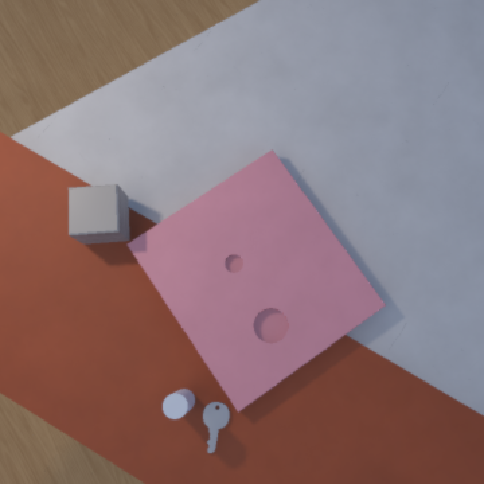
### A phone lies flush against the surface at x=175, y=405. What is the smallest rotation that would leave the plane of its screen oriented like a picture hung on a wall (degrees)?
90 degrees

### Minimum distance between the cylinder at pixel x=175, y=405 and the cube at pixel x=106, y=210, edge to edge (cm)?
15.0 cm

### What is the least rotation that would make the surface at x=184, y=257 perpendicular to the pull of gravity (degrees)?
0 degrees

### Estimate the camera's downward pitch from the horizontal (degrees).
79 degrees

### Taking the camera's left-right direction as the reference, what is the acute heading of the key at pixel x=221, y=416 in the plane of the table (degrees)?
81 degrees

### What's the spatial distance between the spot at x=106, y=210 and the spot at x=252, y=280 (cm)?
14.6 cm

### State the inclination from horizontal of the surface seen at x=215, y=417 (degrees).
1 degree

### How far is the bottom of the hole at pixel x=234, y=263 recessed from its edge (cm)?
0.5 cm

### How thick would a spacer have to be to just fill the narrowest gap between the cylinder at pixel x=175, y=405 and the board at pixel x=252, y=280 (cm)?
2.6 cm

